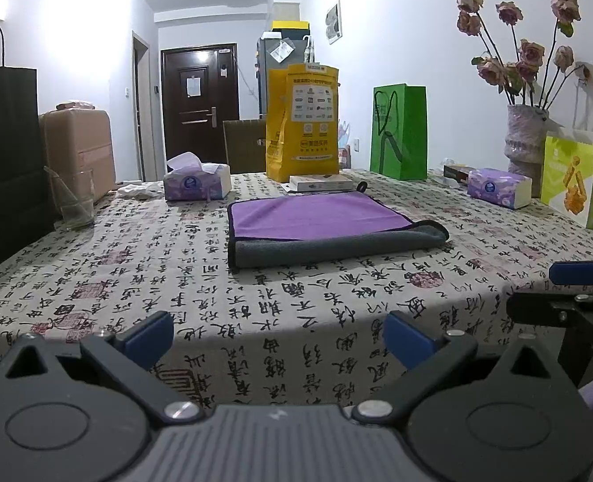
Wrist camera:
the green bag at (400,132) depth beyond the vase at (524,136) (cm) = 17.5
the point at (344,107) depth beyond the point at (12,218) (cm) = 203.7
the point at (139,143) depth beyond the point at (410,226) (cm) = 312.5
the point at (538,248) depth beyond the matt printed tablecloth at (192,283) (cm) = 6.2
